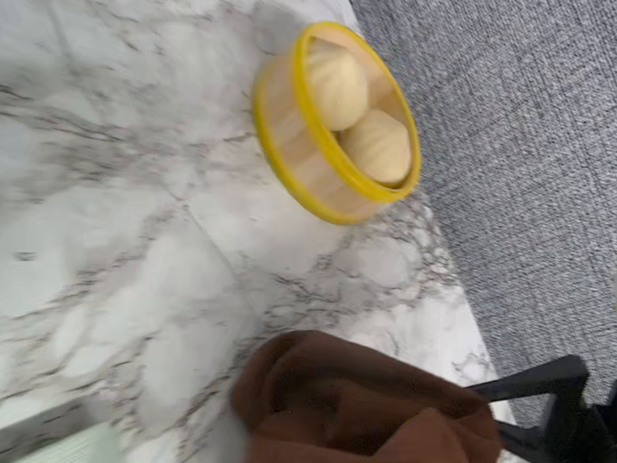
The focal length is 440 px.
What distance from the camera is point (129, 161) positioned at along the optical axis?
0.961ft

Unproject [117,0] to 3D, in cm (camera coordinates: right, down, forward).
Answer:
(-12.8, -14.5, 32.7)

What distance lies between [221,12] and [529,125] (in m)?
0.364

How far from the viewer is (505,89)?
20.86 inches

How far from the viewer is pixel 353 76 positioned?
38.2 centimetres

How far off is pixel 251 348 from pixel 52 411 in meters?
0.122

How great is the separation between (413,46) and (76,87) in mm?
442

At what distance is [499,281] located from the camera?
57.1 cm

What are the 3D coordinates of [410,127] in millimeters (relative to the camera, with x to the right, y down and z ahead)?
(102, -94, 433)

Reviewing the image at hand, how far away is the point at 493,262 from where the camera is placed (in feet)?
1.884

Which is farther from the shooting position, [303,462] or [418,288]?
[418,288]

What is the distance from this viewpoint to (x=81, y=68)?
29.2 cm

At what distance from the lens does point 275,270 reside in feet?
1.133

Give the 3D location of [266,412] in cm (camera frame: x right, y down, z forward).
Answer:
(-2.5, 10.4, 26.2)

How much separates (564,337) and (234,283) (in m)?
0.449

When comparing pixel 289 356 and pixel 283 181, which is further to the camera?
pixel 283 181

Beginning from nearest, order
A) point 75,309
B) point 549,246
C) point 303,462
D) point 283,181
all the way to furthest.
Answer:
point 303,462 → point 75,309 → point 283,181 → point 549,246

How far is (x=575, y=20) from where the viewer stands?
47.2 cm

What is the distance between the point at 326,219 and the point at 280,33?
183mm

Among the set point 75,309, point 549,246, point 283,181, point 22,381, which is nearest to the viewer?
point 22,381

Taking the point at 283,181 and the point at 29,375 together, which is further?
the point at 283,181

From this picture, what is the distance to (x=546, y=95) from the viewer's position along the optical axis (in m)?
0.502

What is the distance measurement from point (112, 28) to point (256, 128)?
11.7cm
